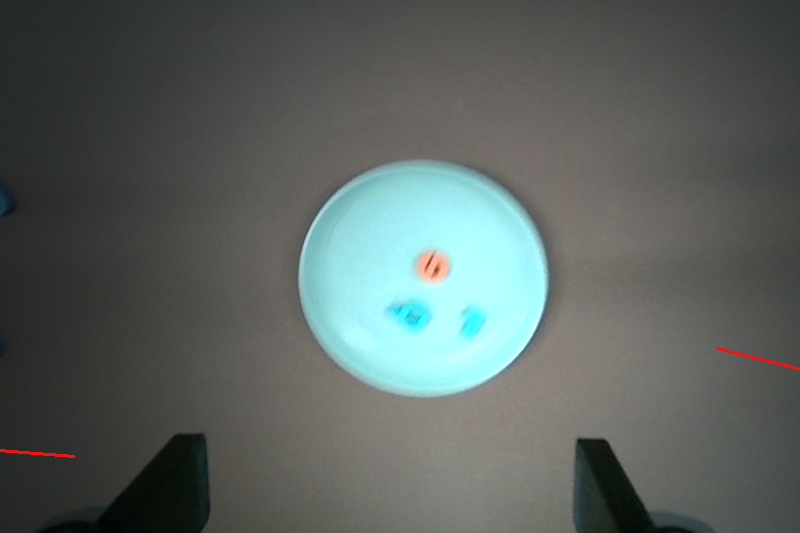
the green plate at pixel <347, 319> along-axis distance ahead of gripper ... 0.368 m
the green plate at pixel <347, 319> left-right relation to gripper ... left
